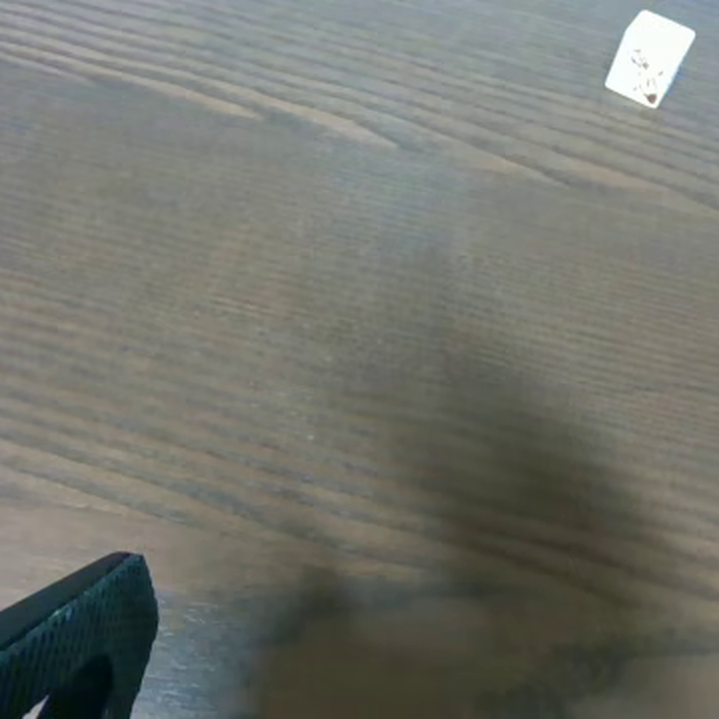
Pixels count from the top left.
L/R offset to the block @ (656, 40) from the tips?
right 0.103 metres
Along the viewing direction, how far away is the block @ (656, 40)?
0.314 metres
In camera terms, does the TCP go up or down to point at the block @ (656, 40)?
up
